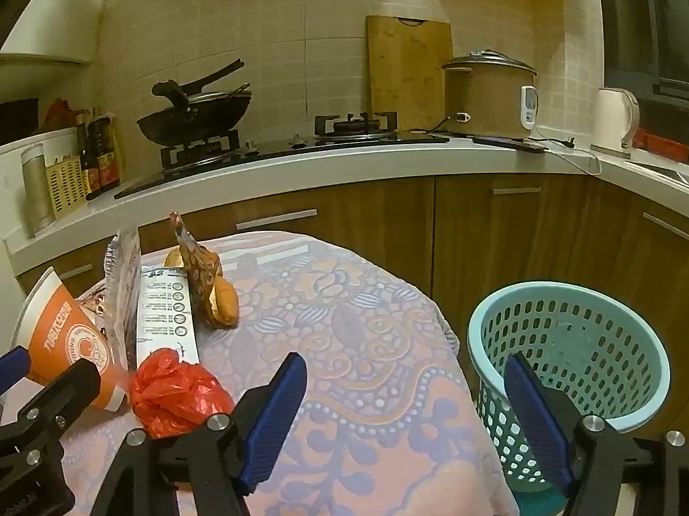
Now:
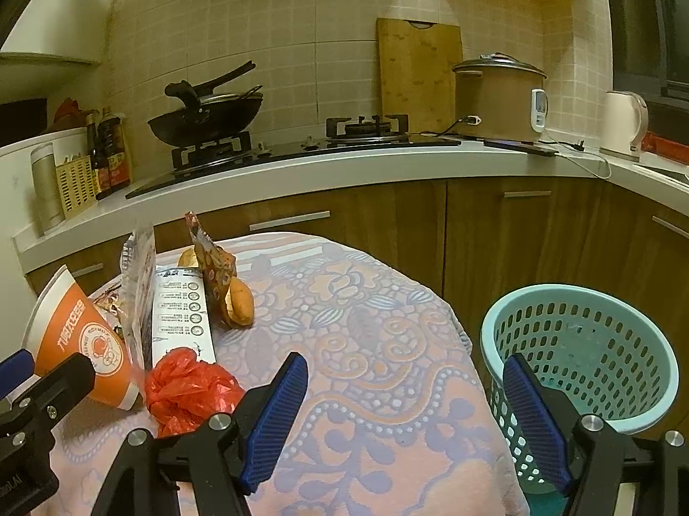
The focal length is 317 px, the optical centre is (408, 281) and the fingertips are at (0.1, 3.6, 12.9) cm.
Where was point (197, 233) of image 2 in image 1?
[181, 233]
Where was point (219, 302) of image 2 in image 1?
[203, 302]
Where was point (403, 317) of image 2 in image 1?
[387, 315]
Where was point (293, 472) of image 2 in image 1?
[277, 473]
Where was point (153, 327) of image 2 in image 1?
[137, 328]
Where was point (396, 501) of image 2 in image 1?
[378, 503]
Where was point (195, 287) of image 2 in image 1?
[180, 288]
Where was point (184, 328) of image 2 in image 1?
[168, 329]
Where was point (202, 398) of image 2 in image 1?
[183, 398]
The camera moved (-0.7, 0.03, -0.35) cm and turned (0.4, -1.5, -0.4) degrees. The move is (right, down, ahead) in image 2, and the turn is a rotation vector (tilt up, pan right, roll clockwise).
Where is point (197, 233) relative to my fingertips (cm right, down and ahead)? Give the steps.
In image 1: (181, 233)
Lens distortion: too large to triangulate
Estimated depth ≈ 23.8 cm
Right of the camera ≈ -19.1 cm
Down from the camera ≈ -4.4 cm
Offset = (right, down, depth) - fingertips = (-19.1, -4.4, 23.8) - (0.1, 3.6, 12.9) = (-19.2, -8.0, 10.9) cm
Is that point where the fingertips would close? no
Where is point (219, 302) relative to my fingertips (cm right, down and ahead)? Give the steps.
In image 1: (203, 302)
Lens distortion: too large to triangulate
Estimated depth ≈ 26.2 cm
Right of the camera ≈ -18.0 cm
Down from the camera ≈ 2.0 cm
Offset = (right, down, depth) - fingertips = (-18.0, 2.0, 26.2) - (0.1, 3.6, 12.9) = (-18.1, -1.6, 13.3) cm
Is that point where the fingertips would close? no
